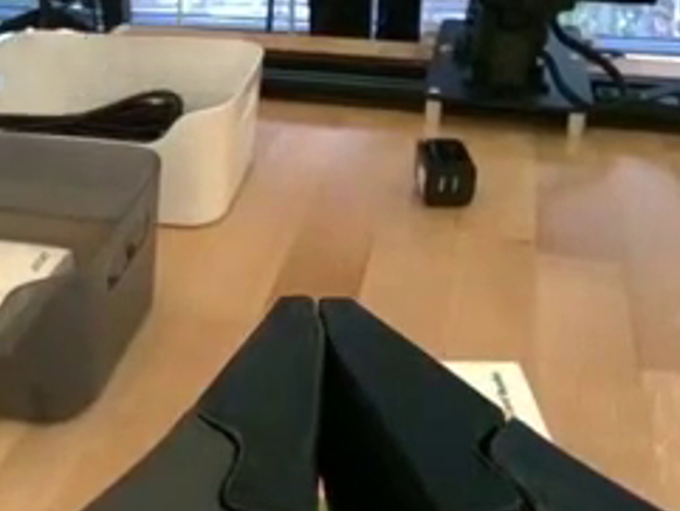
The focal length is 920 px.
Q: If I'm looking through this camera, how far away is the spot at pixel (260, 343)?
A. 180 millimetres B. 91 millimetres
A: B. 91 millimetres
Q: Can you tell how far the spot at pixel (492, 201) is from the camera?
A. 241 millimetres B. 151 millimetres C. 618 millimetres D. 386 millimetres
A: C. 618 millimetres
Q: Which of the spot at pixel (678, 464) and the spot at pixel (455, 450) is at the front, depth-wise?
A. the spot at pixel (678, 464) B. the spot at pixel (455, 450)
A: B. the spot at pixel (455, 450)
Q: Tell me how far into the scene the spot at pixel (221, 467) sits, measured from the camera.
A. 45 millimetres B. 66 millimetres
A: B. 66 millimetres
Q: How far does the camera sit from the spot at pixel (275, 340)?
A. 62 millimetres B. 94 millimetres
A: B. 94 millimetres
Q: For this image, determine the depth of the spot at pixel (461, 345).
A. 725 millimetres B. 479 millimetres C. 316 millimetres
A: B. 479 millimetres
